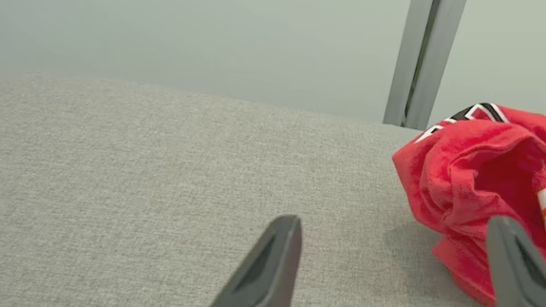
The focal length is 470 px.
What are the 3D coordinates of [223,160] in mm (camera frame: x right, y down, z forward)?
(-33, 5, 343)

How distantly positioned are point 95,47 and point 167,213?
544 millimetres

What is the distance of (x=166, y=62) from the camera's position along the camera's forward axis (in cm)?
75.7

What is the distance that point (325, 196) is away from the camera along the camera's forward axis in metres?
0.313

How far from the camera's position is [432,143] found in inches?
8.57

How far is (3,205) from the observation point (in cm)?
28.5

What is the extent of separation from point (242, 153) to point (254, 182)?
0.141 feet

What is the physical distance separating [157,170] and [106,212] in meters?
0.051

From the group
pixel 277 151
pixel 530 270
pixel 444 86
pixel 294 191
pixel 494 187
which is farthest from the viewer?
pixel 444 86

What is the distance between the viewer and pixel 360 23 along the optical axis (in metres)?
0.694

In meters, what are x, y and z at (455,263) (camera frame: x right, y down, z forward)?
(0.097, 0.058, 0.229)

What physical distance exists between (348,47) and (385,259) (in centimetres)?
50.7

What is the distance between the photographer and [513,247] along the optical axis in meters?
0.082

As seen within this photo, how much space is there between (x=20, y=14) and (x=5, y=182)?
1.733ft

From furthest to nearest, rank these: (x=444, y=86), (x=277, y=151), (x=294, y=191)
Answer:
(x=444, y=86) → (x=277, y=151) → (x=294, y=191)

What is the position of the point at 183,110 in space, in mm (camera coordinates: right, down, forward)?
(-72, -36, 424)

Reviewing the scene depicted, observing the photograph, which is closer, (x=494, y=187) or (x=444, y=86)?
(x=494, y=187)

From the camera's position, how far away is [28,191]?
0.973 ft

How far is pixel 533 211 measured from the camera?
20.1 centimetres

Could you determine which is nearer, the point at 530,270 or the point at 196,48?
the point at 530,270

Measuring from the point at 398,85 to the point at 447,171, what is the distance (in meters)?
0.567

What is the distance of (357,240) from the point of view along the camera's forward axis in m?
0.273
